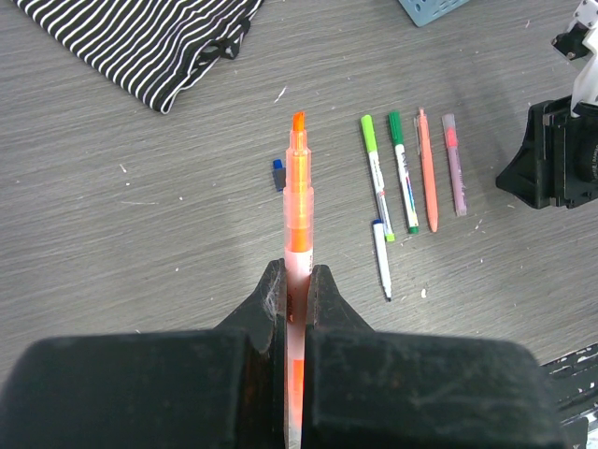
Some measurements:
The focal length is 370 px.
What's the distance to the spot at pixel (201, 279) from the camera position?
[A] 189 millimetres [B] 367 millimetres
[B] 367 millimetres
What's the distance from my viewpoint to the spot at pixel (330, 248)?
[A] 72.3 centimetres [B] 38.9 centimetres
[B] 38.9 centimetres
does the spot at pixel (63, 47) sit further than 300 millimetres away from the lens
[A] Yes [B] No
[A] Yes
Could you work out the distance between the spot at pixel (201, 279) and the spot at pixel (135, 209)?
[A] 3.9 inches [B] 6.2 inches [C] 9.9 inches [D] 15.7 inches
[A] 3.9 inches
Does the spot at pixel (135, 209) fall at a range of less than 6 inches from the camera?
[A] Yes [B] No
[B] No
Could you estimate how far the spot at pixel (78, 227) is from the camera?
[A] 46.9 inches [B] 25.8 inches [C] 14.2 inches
[C] 14.2 inches
